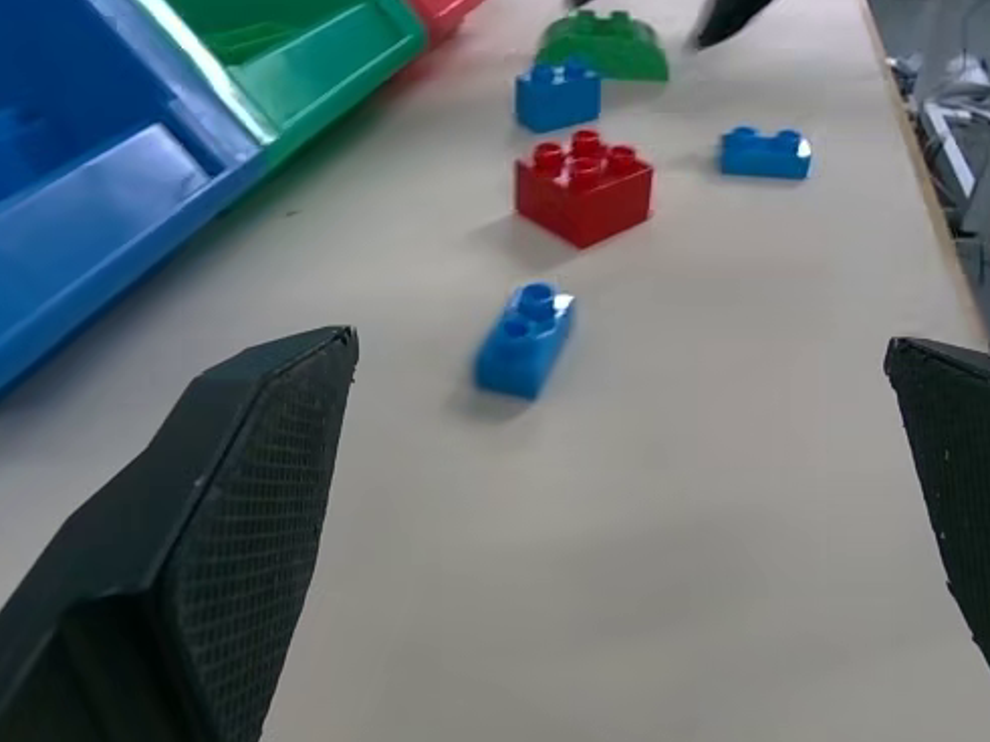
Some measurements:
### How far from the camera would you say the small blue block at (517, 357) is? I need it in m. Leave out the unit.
0.18

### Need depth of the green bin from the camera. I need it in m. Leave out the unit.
0.25

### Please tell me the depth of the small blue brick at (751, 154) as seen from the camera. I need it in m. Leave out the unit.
0.28

